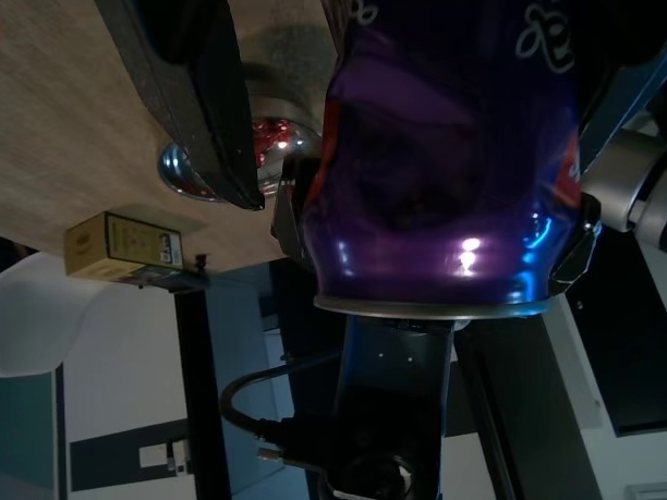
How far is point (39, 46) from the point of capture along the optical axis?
330mm

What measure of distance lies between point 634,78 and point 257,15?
0.332 metres

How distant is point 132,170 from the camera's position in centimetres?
51.3

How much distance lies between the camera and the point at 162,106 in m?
0.070

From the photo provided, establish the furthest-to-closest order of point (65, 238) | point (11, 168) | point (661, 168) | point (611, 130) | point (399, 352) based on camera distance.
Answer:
point (65, 238) → point (11, 168) → point (661, 168) → point (399, 352) → point (611, 130)

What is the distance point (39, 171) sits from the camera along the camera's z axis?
47.2cm

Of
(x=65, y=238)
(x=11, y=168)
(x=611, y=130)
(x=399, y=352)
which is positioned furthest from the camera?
(x=65, y=238)

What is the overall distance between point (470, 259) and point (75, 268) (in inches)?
25.43

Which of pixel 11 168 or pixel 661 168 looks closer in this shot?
pixel 661 168

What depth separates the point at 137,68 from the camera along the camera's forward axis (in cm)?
6.5

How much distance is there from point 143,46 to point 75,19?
0.330 m

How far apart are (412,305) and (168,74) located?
0.056 m

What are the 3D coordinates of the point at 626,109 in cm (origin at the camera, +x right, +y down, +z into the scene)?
(4.6, -2.2, 6.8)

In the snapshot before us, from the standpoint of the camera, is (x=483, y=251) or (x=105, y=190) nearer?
(x=483, y=251)

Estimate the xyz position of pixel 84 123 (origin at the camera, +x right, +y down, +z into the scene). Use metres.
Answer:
(-0.241, -0.122, 0.420)

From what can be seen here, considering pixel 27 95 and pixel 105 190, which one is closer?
pixel 27 95

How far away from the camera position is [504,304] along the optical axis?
7.7 cm

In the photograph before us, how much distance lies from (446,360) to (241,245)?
0.667 metres

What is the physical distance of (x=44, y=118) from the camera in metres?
0.401

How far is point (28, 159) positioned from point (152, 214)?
193 mm

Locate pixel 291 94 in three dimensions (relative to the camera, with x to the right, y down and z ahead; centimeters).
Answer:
(-4.0, -14.9, 41.4)

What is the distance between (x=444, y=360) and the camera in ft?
0.606

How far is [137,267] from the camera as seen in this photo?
24.65 inches
